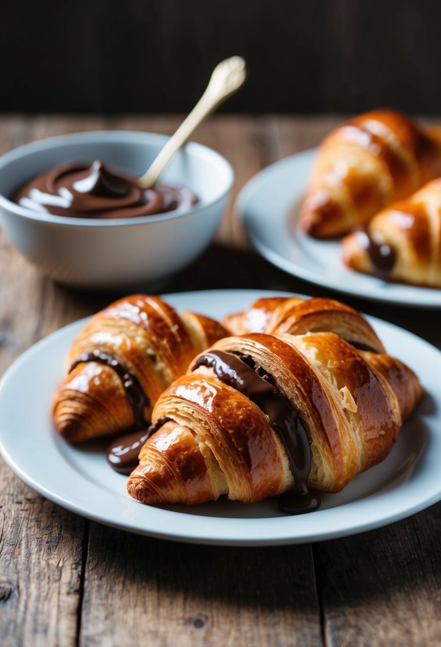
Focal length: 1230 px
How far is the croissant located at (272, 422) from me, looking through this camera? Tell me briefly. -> Somewhere near 21.0 inches.
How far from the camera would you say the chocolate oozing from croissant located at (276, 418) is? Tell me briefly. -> 21.0 inches, roughly.
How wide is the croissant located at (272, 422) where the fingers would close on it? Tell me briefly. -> Probably around 3.1 inches.
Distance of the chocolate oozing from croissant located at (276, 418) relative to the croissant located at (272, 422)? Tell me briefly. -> Roughly 0.1 inches.
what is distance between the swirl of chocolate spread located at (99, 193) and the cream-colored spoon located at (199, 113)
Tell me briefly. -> 4.3 inches
